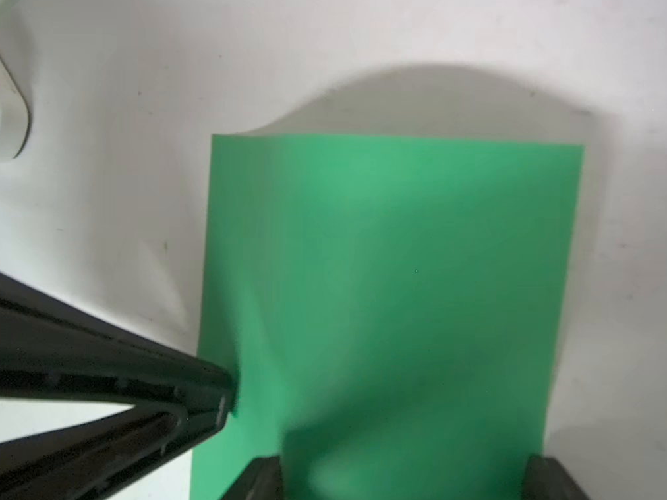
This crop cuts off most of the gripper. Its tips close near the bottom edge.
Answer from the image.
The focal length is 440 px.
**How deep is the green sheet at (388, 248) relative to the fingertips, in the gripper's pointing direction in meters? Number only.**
0.025

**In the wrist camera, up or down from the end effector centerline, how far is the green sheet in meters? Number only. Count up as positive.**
0.040

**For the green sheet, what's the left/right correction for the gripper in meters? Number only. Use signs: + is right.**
-0.002

